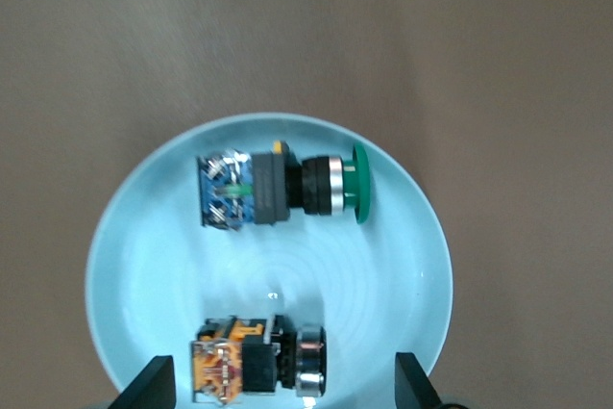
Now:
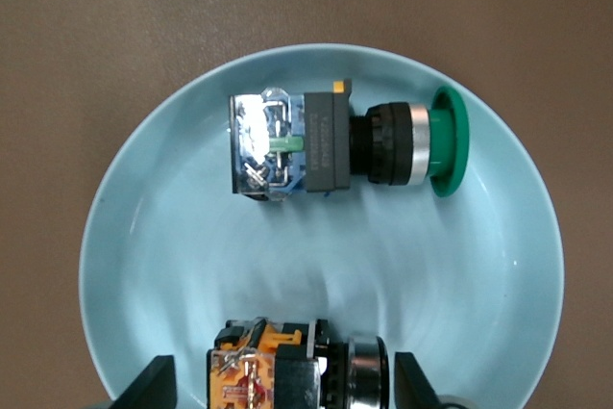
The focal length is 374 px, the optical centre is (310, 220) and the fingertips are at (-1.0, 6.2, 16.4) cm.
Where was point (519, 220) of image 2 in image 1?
[422, 239]
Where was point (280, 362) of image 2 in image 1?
[246, 347]
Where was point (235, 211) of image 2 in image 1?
[207, 235]
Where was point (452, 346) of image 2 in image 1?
[379, 333]
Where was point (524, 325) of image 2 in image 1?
[430, 316]
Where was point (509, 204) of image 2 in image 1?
[416, 226]
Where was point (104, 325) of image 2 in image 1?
[107, 327]
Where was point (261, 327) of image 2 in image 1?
[232, 323]
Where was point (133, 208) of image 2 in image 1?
[129, 237]
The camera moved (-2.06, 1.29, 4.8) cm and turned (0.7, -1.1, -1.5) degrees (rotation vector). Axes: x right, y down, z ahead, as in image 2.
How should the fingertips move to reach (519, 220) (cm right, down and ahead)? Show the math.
In image 1: (422, 239)
Lens distortion: small
Corrected for the turn = (422, 239) rotated by (-0.7, 1.1, 1.5) degrees = (429, 247)
Disparity in x = 429 - 519 = -90 px
Pixels from centre = 429 - 310 = 119 px
Depth = (focal length * move right - pixels from centre * move ahead) / disparity = (374 * (-2.06) - 119 * 4.8) / (-90) = (-770.44 - 571.2) / (-90) = -1341.64 / (-90) = 14.9 cm
Right of the camera = (x - centre x) * depth / focal length = (519 - 310) * 14.9 / 374 = 8.3 cm
Down from the camera = (y - centre y) * depth / focal length = (220 - 220) * 14.9 / 374 = 0.0 cm
From the fingertips = (right, down, depth) - fingertips = (8.3, 0.0, 14.9) - (-1.0, 6.2, 16.4) = (9.3, -6.2, -1.5) cm
Between the fingers? no
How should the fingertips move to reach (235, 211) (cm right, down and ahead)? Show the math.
In image 1: (207, 235)
Lens distortion: small
Corrected for the turn = (207, 235) rotated by (-0.7, 1.1, 1.5) degrees = (214, 237)
Disparity in y = 237 - 211 = 26 px
Pixels from centre = 237 - 220 = 17 px
Depth = (focal length * move down - pixels from centre * move ahead) / disparity = (374 * 1.29 - 17 * 4.8) / 26 = (482.46 - 81.6) / 26 = 400.86 / 26 = 15.4 cm
Right of the camera = (x - centre x) * depth / focal length = (235 - 310) * 15.4 / 374 = -3.1 cm
Down from the camera = (y - centre y) * depth / focal length = (211 - 220) * 15.4 / 374 = -0.4 cm
From the fingertips = (right, down, depth) - fingertips = (-3.1, -0.4, 15.4) - (-1.0, 6.2, 16.4) = (-2.1, -6.6, -1.0) cm
Between the fingers? no
